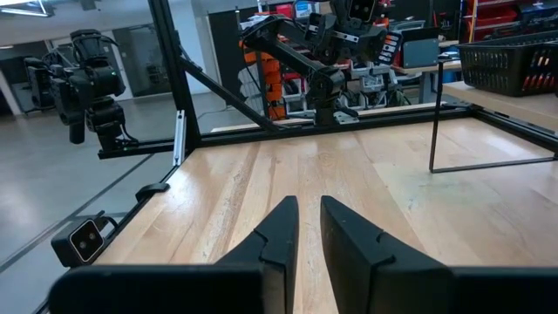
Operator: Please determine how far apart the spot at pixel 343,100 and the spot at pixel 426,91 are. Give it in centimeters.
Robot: 70.9 centimeters.
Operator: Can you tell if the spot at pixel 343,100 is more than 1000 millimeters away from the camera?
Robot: Yes.
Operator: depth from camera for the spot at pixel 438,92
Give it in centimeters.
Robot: 41.8 centimeters.
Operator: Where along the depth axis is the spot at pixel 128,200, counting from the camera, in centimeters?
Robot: 235.6 centimeters.
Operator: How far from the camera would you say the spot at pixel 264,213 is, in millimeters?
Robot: 431 millimeters.
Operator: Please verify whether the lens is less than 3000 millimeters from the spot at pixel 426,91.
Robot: Yes.
